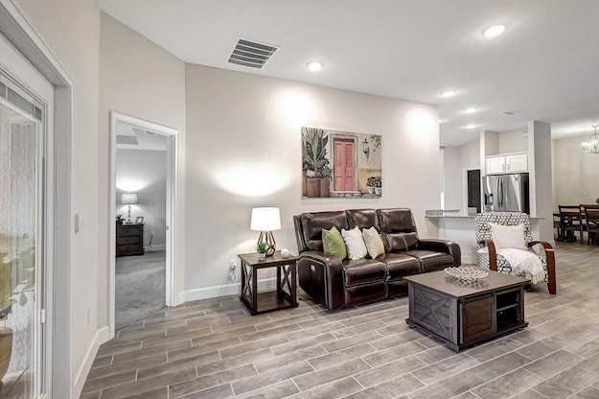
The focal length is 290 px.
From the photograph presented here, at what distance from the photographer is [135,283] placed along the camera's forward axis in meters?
4.38

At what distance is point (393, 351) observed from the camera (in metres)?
2.39

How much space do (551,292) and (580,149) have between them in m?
6.90

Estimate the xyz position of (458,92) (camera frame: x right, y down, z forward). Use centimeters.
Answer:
(253, -170, 468)

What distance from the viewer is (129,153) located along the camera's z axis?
7.10 meters

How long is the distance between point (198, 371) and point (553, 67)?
5246mm

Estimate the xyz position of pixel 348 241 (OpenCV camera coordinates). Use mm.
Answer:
(599, 509, 3598)

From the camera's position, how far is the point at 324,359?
2.28m

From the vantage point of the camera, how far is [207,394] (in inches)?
74.3

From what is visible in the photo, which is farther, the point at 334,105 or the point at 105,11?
the point at 334,105

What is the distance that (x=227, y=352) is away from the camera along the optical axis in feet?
7.86

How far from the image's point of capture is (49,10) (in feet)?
4.83

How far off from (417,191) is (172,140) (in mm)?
3931

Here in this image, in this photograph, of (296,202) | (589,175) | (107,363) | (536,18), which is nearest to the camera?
(107,363)

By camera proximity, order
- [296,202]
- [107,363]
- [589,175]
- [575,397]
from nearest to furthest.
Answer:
[575,397]
[107,363]
[296,202]
[589,175]

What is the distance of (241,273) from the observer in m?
3.61

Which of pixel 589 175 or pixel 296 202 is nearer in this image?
pixel 296 202

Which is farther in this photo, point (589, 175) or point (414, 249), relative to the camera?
point (589, 175)

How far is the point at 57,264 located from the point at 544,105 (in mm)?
7308

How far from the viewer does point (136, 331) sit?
109 inches

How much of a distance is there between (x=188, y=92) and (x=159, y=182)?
172 inches

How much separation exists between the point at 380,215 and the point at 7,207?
386cm

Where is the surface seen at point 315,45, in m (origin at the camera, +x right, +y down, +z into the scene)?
(0.18, -1.67, 3.19)
